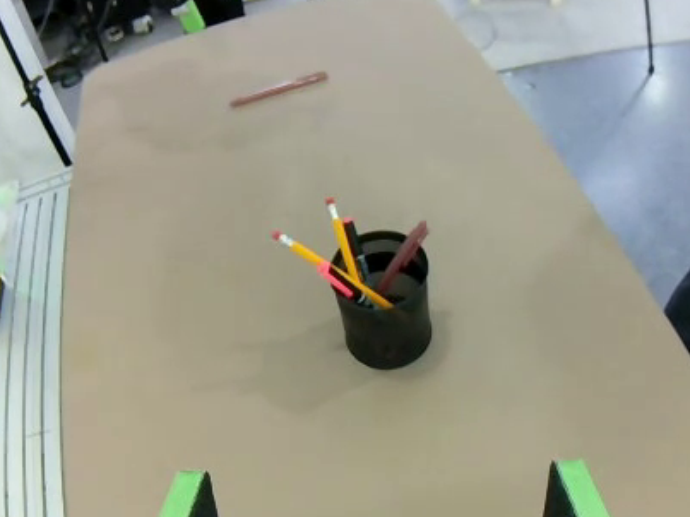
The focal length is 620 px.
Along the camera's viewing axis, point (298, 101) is 83.7cm out.
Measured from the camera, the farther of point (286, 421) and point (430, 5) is point (430, 5).
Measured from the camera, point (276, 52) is 92.9cm away.
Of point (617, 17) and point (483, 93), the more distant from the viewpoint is point (617, 17).
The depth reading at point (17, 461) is 70.0cm.
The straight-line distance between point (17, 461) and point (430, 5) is 91.4cm.
